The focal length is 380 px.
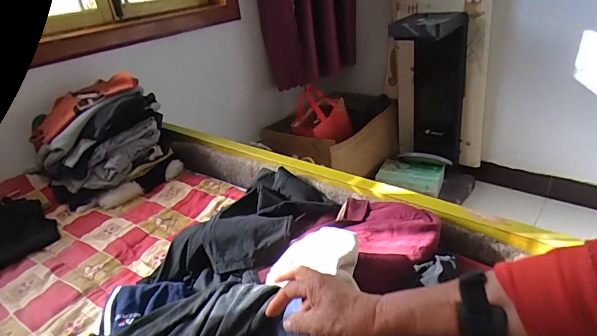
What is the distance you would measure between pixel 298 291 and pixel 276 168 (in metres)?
0.58

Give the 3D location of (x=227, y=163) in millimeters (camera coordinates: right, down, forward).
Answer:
(-208, -14, 1114)

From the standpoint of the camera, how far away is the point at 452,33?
1626mm

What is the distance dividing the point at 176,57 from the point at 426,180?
122.5cm

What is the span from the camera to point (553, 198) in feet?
5.96

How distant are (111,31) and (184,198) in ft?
2.62

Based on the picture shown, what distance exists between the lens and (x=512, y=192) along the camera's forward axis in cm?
189.2

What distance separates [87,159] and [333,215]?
2.338ft

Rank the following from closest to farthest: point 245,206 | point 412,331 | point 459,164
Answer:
point 412,331
point 245,206
point 459,164

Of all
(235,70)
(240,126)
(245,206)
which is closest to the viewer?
(245,206)

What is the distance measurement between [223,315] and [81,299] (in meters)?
0.42

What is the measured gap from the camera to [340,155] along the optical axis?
1.74 metres

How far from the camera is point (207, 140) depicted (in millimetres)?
1167

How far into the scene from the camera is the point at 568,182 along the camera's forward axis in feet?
5.81

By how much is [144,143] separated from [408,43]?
3.563 ft

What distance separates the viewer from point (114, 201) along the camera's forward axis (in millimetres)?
1080

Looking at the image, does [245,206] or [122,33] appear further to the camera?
[122,33]

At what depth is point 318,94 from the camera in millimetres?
1691

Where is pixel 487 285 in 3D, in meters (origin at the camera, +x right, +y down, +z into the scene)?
(0.162, 0.100, 0.327)

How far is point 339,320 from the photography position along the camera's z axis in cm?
37.4

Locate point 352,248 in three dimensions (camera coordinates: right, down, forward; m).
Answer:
(0.086, 0.128, 0.605)

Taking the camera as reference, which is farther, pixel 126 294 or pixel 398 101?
pixel 398 101

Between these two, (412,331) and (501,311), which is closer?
(501,311)
